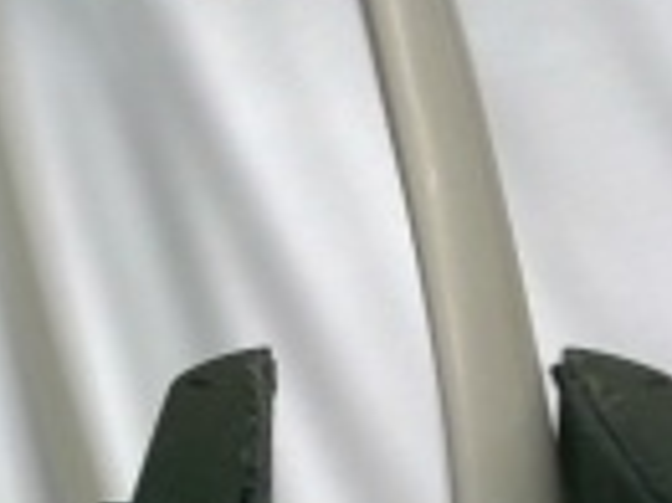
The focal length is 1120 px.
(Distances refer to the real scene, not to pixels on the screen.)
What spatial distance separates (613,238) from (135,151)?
0.121 m

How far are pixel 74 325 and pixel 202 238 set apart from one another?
37 mm

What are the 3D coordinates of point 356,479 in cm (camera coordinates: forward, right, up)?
(23.3, 0.4, -4.9)

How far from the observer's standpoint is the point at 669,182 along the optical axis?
272 millimetres

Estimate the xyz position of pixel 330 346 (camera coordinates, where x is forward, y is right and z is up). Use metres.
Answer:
(0.252, -0.001, -0.022)

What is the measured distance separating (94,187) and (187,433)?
0.199 meters

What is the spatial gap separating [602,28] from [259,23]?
9.2cm

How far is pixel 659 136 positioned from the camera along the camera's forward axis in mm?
280

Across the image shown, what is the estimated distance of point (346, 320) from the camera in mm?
256

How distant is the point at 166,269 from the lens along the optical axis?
0.268 metres

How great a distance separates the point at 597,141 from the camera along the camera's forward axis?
0.280 metres

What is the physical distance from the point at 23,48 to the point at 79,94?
0.025 meters

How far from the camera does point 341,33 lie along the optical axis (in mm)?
308

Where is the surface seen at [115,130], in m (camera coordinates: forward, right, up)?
(0.294, -0.057, 0.031)

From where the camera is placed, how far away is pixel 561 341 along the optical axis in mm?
249

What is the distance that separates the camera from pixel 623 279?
25.8 centimetres

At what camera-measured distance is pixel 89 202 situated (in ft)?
0.921

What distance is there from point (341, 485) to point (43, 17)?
0.544ft
